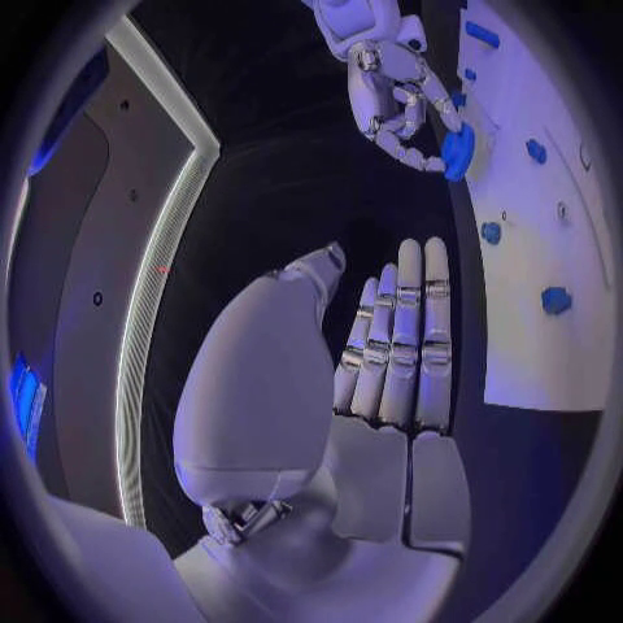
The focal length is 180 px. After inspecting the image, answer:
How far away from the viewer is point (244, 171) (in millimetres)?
934

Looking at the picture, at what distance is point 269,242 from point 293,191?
22.4 centimetres

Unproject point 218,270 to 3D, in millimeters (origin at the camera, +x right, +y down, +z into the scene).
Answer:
(-458, -158, 764)

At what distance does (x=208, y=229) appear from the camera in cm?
89.8

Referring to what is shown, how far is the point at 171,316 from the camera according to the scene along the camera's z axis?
832 mm

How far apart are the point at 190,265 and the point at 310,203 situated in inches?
29.74

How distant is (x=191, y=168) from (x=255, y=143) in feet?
1.93

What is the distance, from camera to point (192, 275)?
2.747ft

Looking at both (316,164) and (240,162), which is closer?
(316,164)

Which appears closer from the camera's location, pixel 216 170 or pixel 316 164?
pixel 316 164

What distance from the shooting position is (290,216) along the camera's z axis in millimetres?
690

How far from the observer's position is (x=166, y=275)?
956 mm

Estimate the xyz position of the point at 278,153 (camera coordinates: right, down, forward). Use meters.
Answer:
(-0.210, -0.732, 0.857)

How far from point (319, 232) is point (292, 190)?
25.9 centimetres

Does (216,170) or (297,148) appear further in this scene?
(216,170)

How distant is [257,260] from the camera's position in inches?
27.27

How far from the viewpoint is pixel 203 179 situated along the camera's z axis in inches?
44.60

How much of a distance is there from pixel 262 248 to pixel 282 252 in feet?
0.34

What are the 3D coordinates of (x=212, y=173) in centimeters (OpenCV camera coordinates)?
(-83.8, -90.9, 113.4)

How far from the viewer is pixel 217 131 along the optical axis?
45.80 inches

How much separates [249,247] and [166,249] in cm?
79.7
